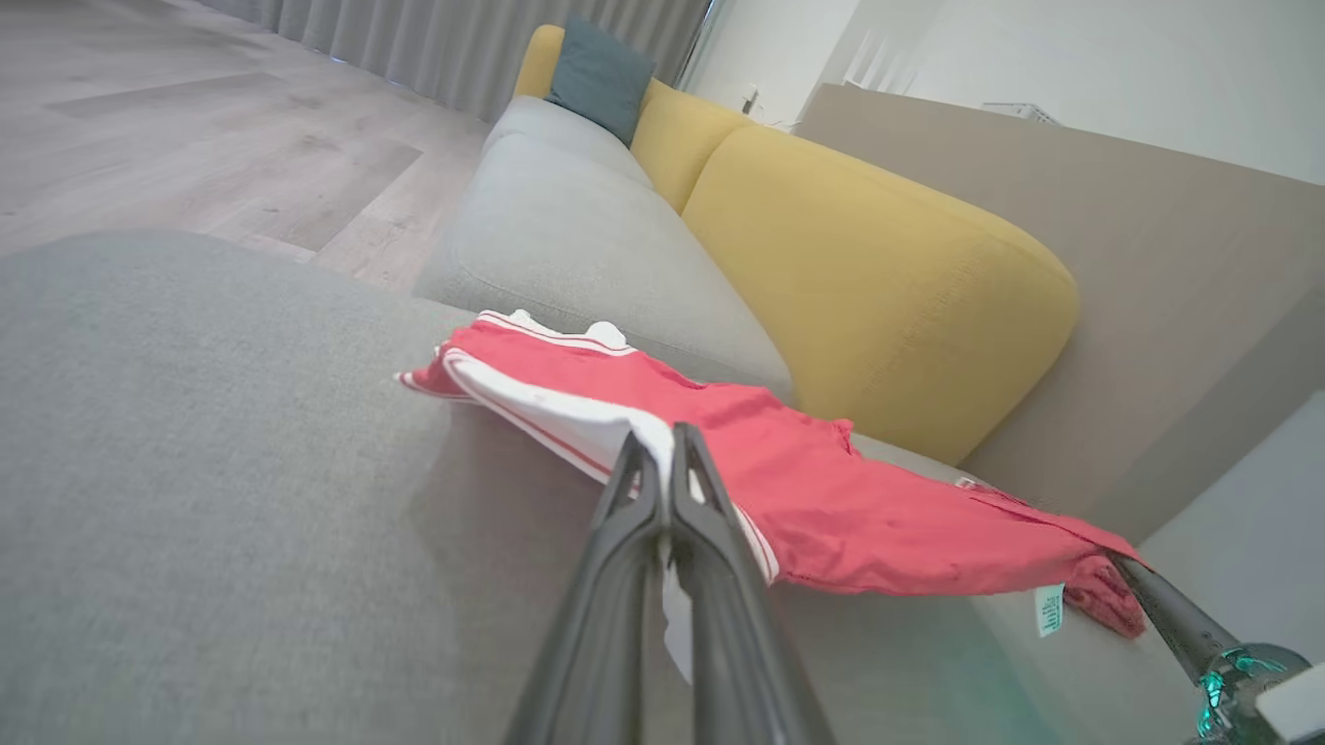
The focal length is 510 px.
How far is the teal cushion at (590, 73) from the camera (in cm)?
240.2
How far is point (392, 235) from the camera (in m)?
1.371
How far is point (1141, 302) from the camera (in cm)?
71.3
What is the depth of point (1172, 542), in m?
0.798
